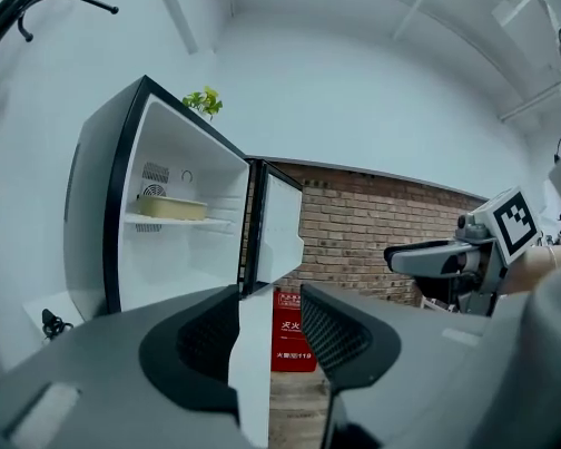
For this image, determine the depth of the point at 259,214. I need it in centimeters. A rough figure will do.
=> 53 centimeters
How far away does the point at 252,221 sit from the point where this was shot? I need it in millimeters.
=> 532 millimeters
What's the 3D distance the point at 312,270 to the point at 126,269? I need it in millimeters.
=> 1059 millimeters
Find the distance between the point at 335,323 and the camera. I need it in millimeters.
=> 83 millimeters
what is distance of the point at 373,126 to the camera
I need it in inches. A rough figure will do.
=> 38 inches
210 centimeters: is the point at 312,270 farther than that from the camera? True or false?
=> false
